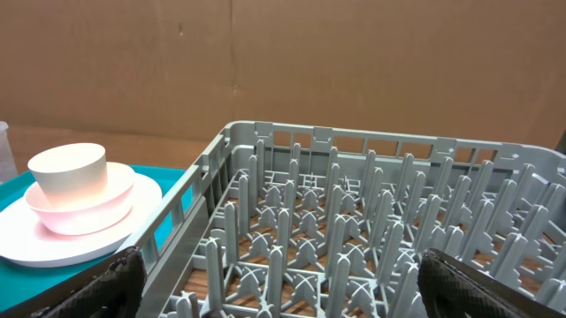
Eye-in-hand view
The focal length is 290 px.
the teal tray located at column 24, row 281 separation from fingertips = 33.9 centimetres
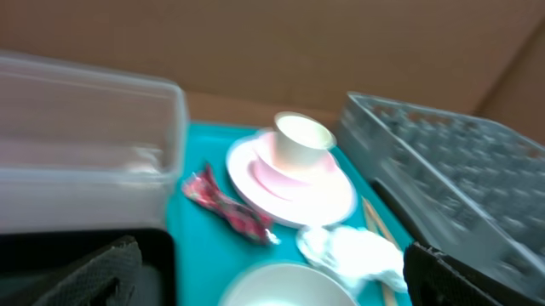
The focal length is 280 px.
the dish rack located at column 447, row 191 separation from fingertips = 33.0 centimetres
